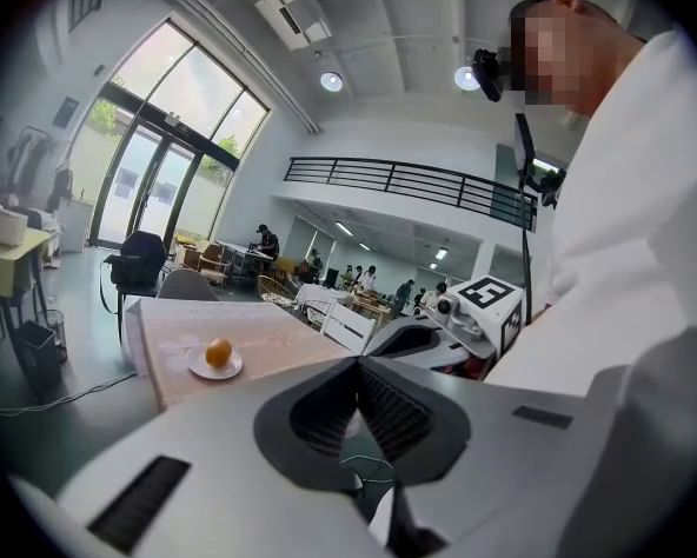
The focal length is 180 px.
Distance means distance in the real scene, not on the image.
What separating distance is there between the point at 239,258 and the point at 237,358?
3.64m

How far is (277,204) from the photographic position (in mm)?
4662

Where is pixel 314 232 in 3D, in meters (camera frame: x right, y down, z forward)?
(-1.183, -1.622, 6.041)

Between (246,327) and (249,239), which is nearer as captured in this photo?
(246,327)

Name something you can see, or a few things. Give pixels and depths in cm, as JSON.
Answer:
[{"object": "food", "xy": [220, 353], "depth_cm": 38.6}]

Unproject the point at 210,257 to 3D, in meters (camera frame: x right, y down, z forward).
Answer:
(-2.873, -0.420, 3.174)

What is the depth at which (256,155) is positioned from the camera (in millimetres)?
3592

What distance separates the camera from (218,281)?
3048 millimetres

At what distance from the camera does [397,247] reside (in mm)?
5434

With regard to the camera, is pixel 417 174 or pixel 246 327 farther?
pixel 417 174

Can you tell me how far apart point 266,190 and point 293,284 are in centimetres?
275.7

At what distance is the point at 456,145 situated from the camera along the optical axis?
2.87 m

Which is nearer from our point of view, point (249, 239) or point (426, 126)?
point (426, 126)

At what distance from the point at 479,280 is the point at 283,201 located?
552.3 centimetres

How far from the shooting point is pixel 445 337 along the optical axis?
0.18 m

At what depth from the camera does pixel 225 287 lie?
10.526 feet

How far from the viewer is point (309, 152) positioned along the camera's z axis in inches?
168.24

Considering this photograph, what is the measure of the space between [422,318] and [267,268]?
14.767 ft
